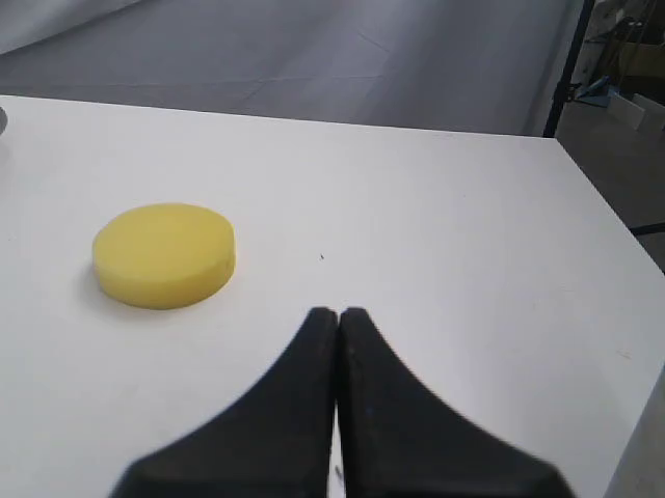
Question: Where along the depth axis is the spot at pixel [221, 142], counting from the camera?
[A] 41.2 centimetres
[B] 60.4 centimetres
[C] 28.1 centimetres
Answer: [B]

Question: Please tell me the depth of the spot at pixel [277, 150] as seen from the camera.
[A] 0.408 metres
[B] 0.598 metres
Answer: [B]

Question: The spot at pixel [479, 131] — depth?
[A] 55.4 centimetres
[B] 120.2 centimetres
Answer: [B]

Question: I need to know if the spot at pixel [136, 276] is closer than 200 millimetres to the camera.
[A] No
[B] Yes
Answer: [A]

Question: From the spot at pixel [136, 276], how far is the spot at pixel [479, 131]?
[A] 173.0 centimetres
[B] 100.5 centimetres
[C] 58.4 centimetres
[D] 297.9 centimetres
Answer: [B]

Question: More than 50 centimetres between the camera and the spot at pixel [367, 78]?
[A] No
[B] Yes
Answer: [B]

